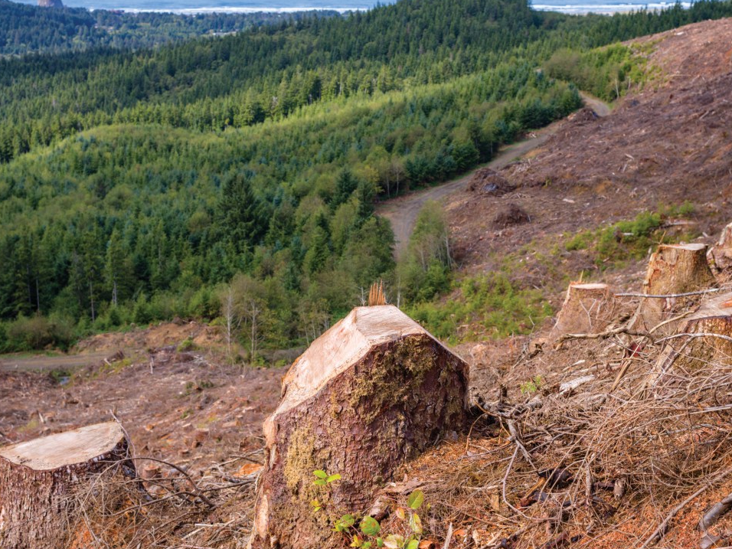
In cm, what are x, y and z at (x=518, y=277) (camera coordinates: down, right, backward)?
(8, 393, -1819)

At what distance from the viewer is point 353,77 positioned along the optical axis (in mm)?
74635

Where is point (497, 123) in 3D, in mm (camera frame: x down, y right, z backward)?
(-9072, 7898, -42385)

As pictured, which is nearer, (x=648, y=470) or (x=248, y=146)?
(x=648, y=470)

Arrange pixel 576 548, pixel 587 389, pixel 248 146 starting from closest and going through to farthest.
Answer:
pixel 576 548, pixel 587 389, pixel 248 146

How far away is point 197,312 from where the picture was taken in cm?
2663

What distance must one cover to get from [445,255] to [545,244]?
442cm

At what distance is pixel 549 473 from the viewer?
123 inches

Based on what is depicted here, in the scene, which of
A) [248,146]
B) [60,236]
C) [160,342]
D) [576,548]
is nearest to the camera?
[576,548]

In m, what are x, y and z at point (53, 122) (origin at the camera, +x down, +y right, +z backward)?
(-16.48, -33.67, -77.66)

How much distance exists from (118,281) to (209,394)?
24547 millimetres

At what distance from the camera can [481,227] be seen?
25.0 metres

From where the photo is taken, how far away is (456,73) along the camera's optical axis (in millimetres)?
70813

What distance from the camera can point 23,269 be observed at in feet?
116

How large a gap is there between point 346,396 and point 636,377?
1491mm

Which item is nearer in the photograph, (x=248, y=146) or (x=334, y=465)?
(x=334, y=465)

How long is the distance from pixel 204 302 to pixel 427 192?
15.9m

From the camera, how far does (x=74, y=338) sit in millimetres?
28037

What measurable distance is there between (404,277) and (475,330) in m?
6.30

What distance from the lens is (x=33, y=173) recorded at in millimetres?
57619

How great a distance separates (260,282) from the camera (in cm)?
2625

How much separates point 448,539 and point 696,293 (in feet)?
6.36

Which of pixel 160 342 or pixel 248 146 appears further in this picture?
pixel 248 146
